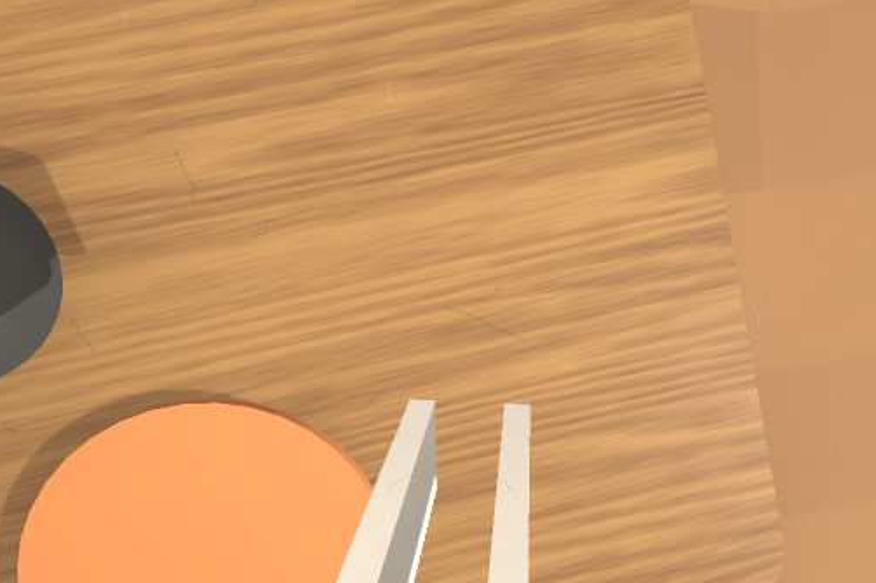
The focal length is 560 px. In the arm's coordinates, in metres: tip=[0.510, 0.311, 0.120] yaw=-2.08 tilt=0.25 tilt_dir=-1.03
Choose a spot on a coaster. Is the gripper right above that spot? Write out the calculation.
Coaster: at (190, 550)
Going straight down, the gripper lands at: (465, 369)
Error right in the image ~ -0.078 m
Error up in the image ~ -0.054 m
Image right, in the arm's axes = (cos(yaw), sin(yaw)) = (cos(-2.08), sin(-2.08)) = (-0.487, -0.873)
Image up, in the arm's axes = (-sin(yaw), cos(yaw)) = (0.873, -0.487)
Move = error right * image right + error up * image up = -0.078 * (-0.487, -0.873) + (-0.054) * (0.873, -0.487) = (-0.009, 0.094) m
New position = tip + move = (0.510, 0.311) + (-0.009, 0.094) = (0.501, 0.405) m
Length of the move = sqrt((-0.009)**2 + 0.094**2) = 0.094 m
Lined up (within 0.02 m)? 0.094 >= 0.02, so no
